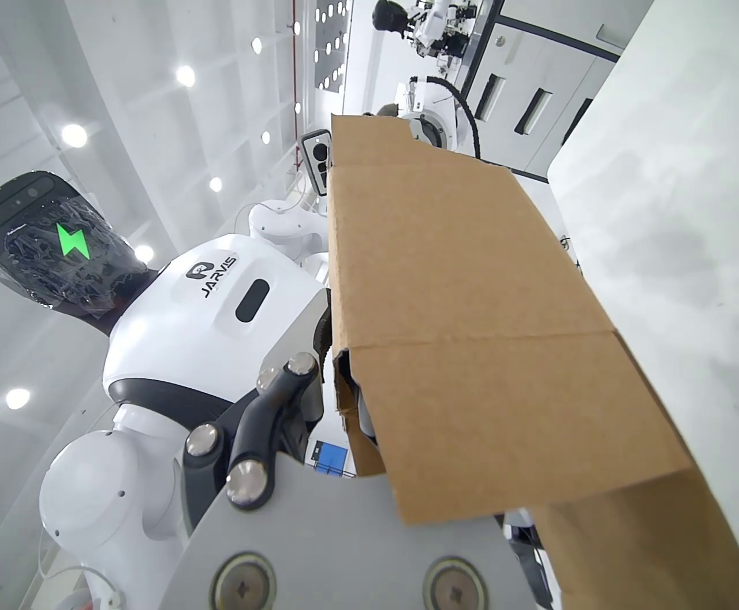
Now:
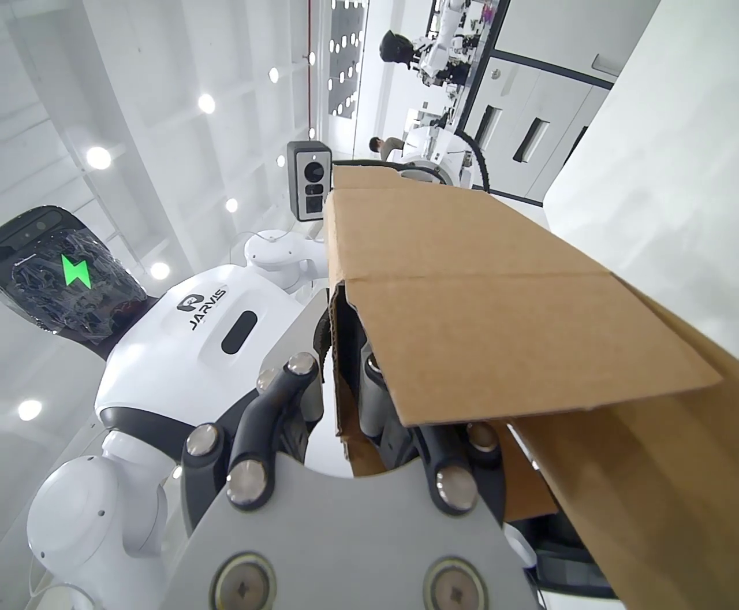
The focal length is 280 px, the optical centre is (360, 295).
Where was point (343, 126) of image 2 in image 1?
[331, 101]
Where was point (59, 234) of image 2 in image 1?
[51, 203]
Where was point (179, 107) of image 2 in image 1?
[158, 80]
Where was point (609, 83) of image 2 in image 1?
[615, 55]
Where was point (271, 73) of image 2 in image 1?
[254, 43]
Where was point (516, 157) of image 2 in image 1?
[517, 129]
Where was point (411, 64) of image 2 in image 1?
[405, 34]
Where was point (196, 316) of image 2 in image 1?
[208, 284]
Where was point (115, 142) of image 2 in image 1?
[91, 119]
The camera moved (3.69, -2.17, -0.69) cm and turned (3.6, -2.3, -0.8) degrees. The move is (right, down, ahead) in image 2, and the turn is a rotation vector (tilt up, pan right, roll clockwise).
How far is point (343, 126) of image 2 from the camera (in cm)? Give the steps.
Same point in image 1: (331, 101)
Lens distortion: small
With the camera's turn undone = (331, 101) rotated by (-3.6, 2.3, 0.8) degrees = (346, 126)
Shift in x = 346 - 343 = 3 px, too small to triangulate
Estimated depth ~ 607.3 cm
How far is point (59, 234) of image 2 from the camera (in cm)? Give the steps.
Same point in image 1: (51, 203)
Lens distortion: too large to triangulate
Estimated depth ~ 38.8 cm
